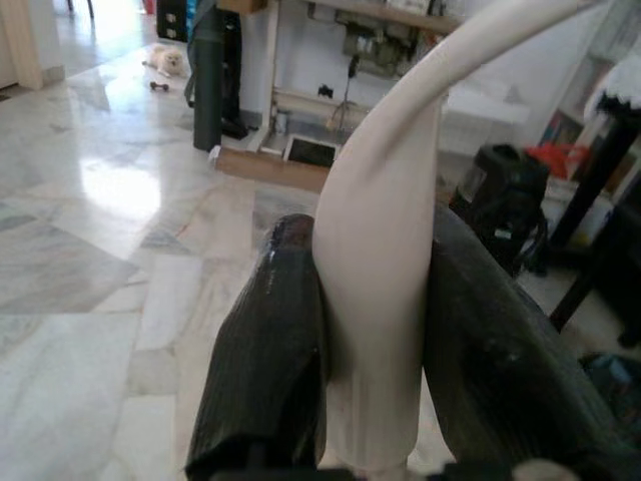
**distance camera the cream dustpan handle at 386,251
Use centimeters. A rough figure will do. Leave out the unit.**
6

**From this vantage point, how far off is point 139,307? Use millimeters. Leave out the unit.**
987

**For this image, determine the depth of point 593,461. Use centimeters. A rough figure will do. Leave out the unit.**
8

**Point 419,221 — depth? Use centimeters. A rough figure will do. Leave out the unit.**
7

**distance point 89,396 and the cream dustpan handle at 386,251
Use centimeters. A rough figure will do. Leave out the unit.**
93

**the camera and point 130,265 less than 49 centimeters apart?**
no

